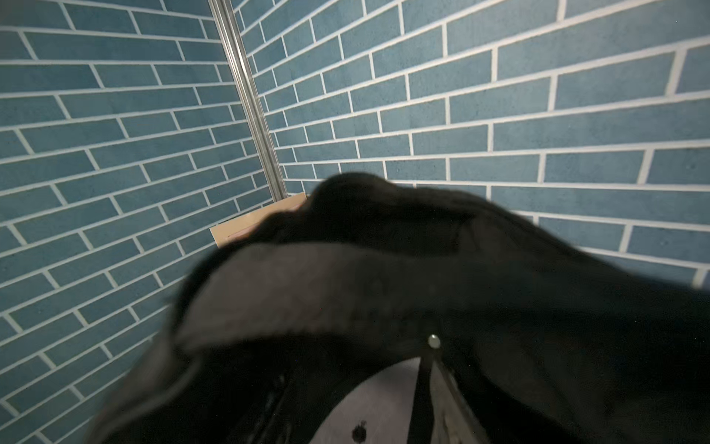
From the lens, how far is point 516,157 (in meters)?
0.34

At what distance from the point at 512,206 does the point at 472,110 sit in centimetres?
14.2

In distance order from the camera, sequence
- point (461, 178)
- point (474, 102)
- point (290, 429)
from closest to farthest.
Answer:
point (290, 429), point (474, 102), point (461, 178)

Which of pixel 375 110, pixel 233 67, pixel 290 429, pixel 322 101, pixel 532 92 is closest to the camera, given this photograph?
pixel 290 429

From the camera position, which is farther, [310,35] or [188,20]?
[188,20]

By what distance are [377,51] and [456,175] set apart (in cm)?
22.6

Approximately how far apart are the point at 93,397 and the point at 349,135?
707 millimetres

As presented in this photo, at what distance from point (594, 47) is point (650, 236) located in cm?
20.9

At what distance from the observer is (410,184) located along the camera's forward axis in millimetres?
464

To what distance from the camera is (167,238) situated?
0.56m

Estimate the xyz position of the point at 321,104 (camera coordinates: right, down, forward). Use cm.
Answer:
(-7.6, -24.4, 51.9)

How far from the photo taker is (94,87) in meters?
0.45

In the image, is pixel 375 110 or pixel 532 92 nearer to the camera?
pixel 532 92

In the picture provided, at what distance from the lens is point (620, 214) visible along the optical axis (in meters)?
0.30

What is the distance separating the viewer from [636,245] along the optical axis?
299mm

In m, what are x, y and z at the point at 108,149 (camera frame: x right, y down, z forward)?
(-0.474, -0.142, 0.470)

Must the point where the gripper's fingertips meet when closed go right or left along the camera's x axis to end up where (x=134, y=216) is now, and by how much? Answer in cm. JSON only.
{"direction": "left", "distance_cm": 46.1}

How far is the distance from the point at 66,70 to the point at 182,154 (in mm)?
194

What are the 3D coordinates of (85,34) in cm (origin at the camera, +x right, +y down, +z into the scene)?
(-47.2, -31.5, 43.1)

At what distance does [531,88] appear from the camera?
0.990 feet

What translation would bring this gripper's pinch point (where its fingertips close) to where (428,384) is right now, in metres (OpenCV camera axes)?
(0.029, 0.009, 0.008)

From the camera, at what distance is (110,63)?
458 mm

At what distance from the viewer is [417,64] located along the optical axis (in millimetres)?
371

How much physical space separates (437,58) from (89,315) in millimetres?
746

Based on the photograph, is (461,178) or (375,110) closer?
(461,178)

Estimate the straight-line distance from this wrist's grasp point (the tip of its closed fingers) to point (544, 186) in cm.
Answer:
36.1

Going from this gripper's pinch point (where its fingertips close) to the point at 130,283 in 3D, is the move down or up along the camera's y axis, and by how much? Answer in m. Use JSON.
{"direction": "down", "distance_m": 0.054}
